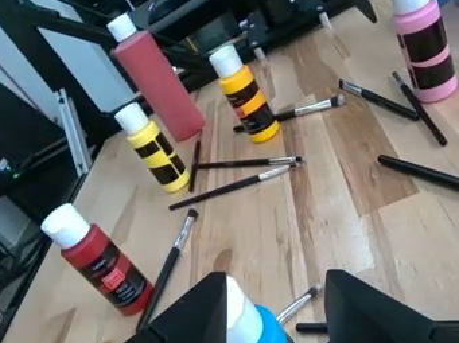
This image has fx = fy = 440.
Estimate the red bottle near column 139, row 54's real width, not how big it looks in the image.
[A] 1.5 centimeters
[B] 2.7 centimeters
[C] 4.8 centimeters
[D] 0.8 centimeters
C
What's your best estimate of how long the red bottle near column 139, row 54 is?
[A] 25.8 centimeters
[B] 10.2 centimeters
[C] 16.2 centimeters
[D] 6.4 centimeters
C
